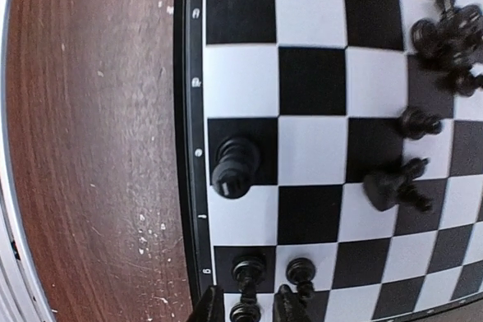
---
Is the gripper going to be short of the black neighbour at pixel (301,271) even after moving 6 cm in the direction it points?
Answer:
No.
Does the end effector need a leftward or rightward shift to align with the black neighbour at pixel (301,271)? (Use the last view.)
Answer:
right
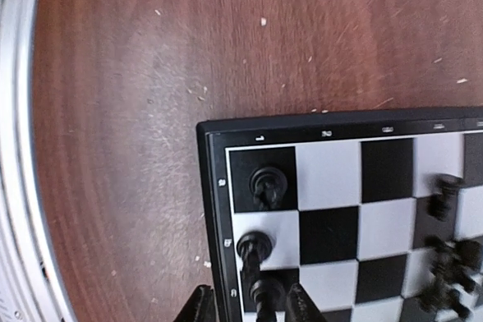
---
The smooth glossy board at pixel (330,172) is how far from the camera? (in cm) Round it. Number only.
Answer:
13
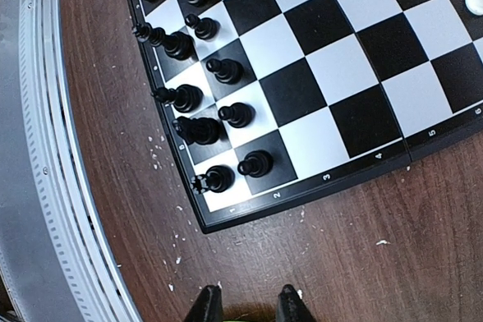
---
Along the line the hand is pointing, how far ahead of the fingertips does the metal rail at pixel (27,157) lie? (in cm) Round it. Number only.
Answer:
22
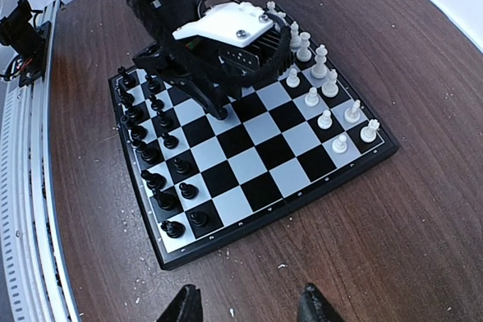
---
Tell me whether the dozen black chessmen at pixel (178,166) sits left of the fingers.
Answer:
Yes.
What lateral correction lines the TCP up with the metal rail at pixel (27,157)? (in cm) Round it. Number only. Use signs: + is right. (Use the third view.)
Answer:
-32
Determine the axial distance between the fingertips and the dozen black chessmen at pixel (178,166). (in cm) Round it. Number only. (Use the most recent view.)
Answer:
19
